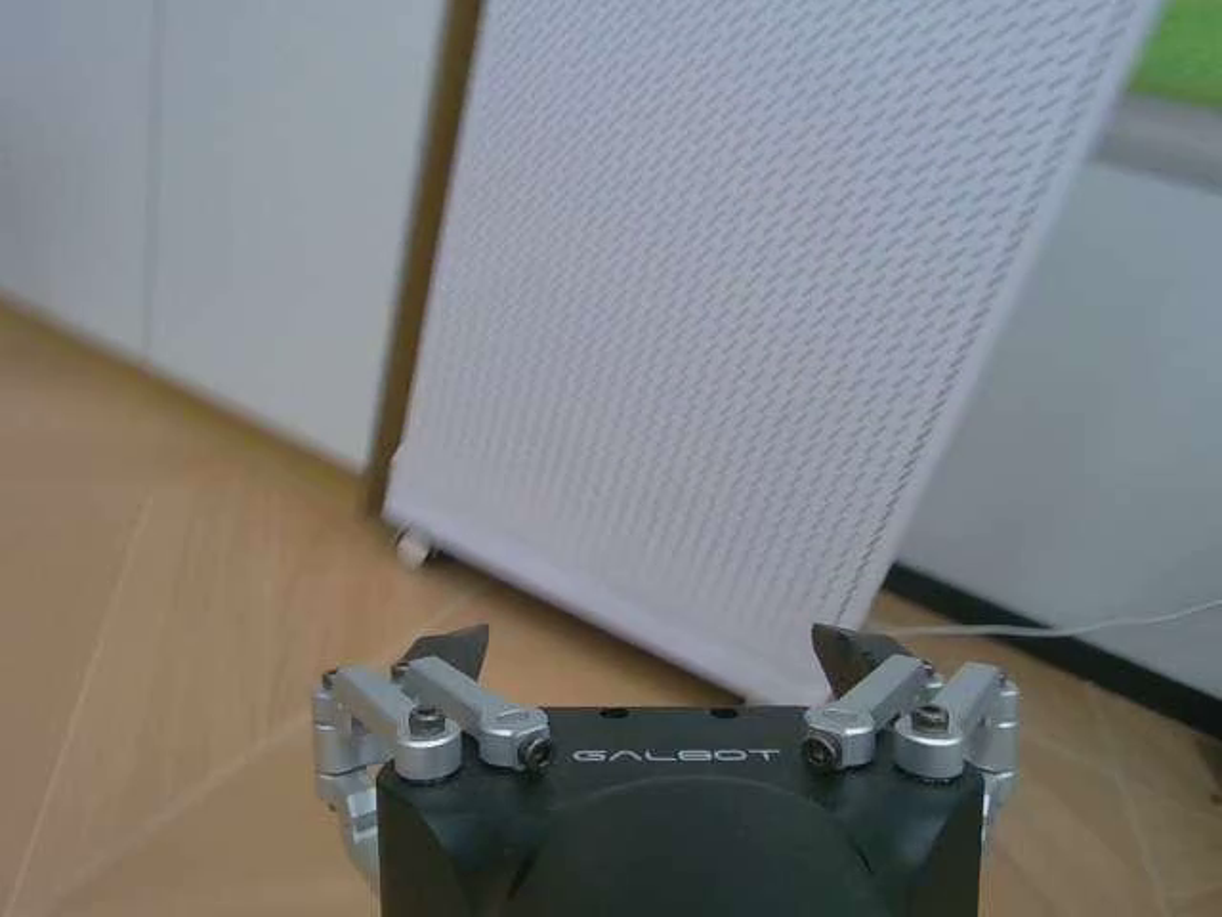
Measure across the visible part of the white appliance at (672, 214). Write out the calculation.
Physical size ≈ 53.2 cm
Edges: (464, 114), (980, 363)
Size in the image = √((980 - 464)² + (363 - 114)²) = 573 px
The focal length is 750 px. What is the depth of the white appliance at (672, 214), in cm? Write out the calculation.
Depth = focal length · physical size / size in the image = 750 · 53.2 / 573 = 69.6 cm
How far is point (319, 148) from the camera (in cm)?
84.1
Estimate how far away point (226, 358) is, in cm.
98.8
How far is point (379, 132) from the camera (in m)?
0.806
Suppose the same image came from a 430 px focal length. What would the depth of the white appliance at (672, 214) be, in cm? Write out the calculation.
Depth = focal length · physical size / size in the image = 430 · 53.2 / 573 = 39.9 cm
